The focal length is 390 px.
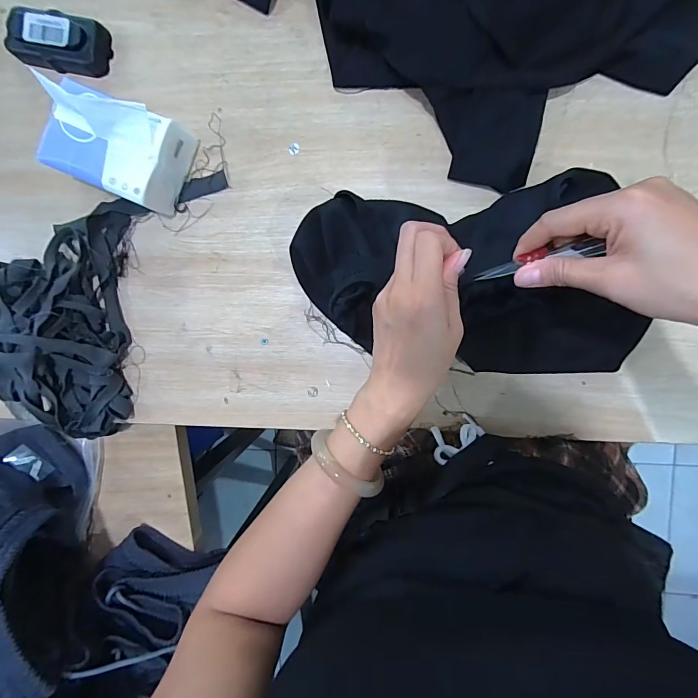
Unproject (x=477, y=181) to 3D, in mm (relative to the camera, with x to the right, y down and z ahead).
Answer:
(127, -164, 380)

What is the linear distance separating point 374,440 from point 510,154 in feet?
0.97

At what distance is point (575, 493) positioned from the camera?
0.34m

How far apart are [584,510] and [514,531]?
0.09 m

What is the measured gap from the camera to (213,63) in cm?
40.4

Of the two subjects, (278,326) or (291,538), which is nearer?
(291,538)

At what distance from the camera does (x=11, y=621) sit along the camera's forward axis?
0.36m

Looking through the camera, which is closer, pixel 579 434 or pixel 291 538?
pixel 291 538

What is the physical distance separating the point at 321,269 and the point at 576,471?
0.31 meters

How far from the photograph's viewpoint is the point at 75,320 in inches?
16.58

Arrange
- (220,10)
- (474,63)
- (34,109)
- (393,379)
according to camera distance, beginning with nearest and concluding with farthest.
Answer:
(393,379), (474,63), (220,10), (34,109)

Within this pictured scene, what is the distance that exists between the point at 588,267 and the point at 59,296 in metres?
0.49

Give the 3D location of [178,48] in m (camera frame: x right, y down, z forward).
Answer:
(-0.179, -0.315, 0.406)

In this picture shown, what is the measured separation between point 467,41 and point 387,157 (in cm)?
11.2

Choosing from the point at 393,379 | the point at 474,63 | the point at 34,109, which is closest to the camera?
the point at 393,379

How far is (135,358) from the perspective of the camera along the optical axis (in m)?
0.45

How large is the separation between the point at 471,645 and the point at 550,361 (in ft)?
0.88

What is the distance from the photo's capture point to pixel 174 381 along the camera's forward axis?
447mm

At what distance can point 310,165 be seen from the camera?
404 mm

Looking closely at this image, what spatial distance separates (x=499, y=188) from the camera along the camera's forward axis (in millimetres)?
378

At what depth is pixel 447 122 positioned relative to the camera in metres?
0.37

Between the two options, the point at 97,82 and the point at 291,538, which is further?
the point at 97,82

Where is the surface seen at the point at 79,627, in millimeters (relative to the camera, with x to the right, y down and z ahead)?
(-310, 321, 445)
